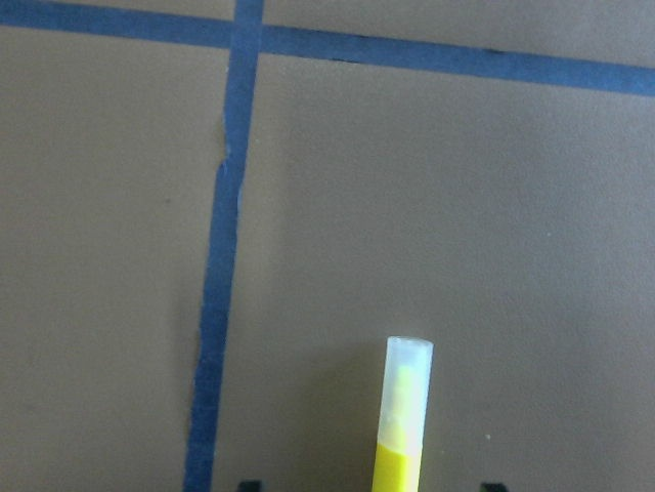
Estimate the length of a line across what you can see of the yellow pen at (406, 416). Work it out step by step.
Physical span ≈ 1.5 cm
Edges: (380, 413), (424, 418)
Span in the image = √((424 - 380)² + (418 - 413)²) = 44 px
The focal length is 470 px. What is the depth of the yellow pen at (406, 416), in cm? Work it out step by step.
Distance = focal length × physical span / span in the image = 470 × 1.5 / 44 = 16.0 cm
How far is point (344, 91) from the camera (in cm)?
17.0
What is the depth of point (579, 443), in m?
0.171
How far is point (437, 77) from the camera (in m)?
0.170
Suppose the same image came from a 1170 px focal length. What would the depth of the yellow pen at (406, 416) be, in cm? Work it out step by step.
Distance = focal length × physical span / span in the image = 1170 × 1.5 / 44 = 39.9 cm
